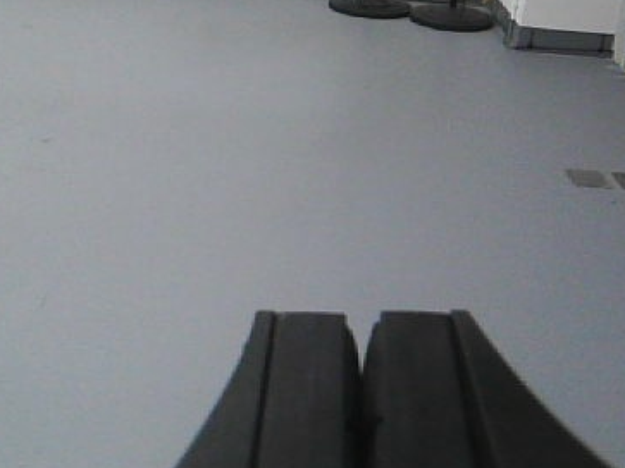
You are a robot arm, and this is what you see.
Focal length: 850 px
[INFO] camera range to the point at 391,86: 3.06 metres.
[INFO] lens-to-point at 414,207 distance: 2.23 metres.
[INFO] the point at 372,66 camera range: 3.27 metres.
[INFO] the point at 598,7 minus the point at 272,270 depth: 1.59 metres.
